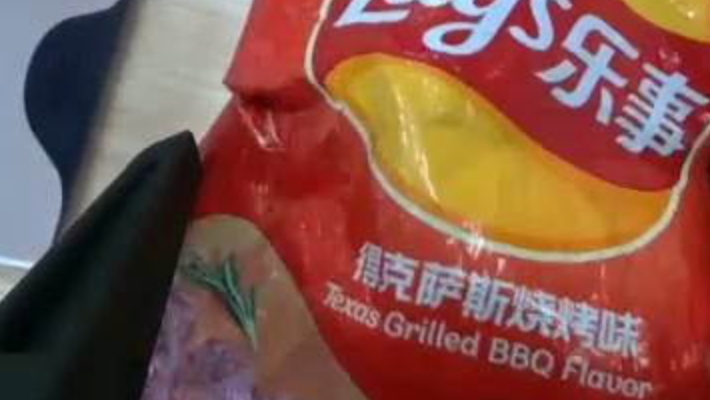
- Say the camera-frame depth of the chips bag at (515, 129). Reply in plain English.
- Approximately 11.7 centimeters.
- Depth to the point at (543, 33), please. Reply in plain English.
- Estimated at 11.8 centimeters.
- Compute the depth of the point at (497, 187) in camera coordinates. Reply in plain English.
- Its depth is about 11.4 centimeters.
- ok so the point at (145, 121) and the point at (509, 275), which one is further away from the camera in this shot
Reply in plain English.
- Probably the point at (145, 121).
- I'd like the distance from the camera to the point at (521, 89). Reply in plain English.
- It's roughly 11.8 centimeters from the lens.
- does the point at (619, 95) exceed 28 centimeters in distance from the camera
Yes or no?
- No
